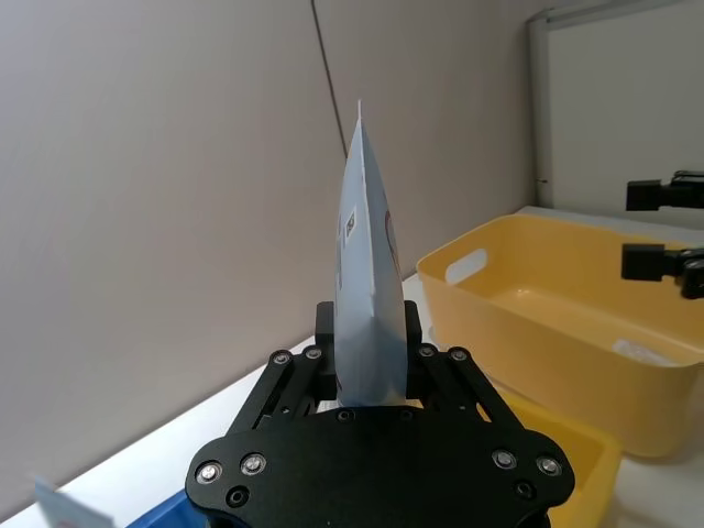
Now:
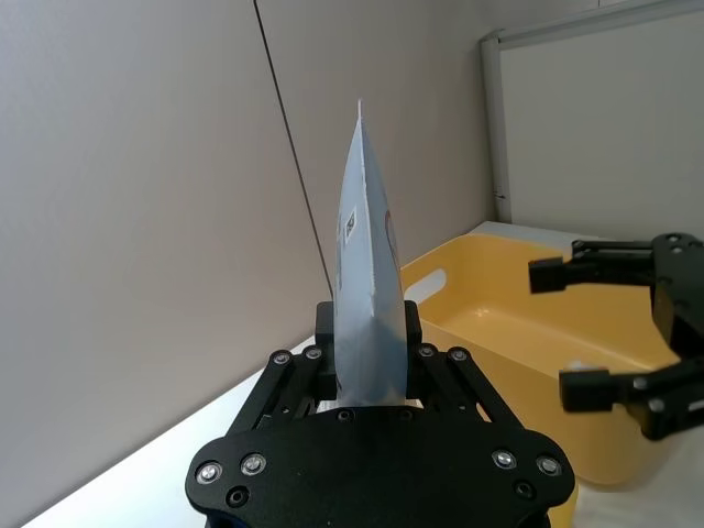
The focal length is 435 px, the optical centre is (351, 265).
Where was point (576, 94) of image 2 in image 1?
[628, 74]
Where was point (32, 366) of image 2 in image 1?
[104, 325]
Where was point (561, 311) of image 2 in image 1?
[605, 293]
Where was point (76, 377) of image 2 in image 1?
[140, 338]
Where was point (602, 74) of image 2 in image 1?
[657, 52]
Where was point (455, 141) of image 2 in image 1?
[499, 124]
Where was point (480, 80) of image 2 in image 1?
[525, 62]
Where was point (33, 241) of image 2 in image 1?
[107, 210]
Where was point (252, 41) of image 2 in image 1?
[305, 22]
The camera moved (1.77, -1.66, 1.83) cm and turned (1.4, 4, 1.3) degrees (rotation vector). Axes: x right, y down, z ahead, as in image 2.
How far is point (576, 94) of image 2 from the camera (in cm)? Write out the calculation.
In image 1: (628, 74)
Lens distortion: small
Corrected for the turn = (628, 74) rotated by (-1.4, -4, -1.3) degrees = (581, 88)
Shift in y = 88 - 94 = -6 px, too small to triangulate
Depth ≈ 72.3 cm
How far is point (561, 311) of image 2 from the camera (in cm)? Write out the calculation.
In image 1: (605, 293)
Lens distortion: small
Corrected for the turn = (605, 293) rotated by (-1.4, -4, -1.3) degrees = (567, 297)
Shift in y = 297 - 311 = -14 px
Pixels from centre = 297 - 265 = 32 px
Depth = (focal length · move down - pixels from centre · move ahead) / shift = (435 · (-1.66) - 32 · 1.83) / (-14) = (-722.1 - 58.56) / (-14) = -780.66 / (-14) = 55.8 cm
